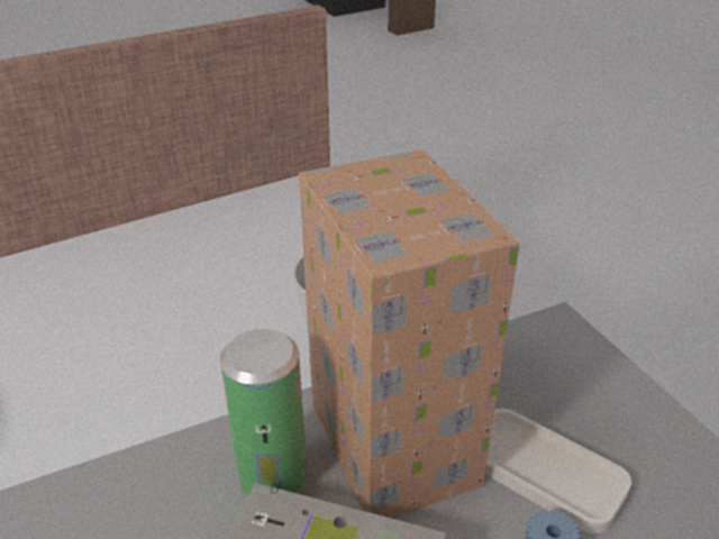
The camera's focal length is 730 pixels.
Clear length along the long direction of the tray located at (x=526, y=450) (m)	0.112
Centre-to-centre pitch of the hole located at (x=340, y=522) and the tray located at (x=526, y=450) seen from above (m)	0.175
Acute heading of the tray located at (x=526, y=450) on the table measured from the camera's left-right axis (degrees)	38
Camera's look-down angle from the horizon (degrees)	36
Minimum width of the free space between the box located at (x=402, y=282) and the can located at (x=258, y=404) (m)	0.026
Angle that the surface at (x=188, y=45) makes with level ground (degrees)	90
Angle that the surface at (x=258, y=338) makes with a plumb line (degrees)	90
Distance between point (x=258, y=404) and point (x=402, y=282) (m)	0.142
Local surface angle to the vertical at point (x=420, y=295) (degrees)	0
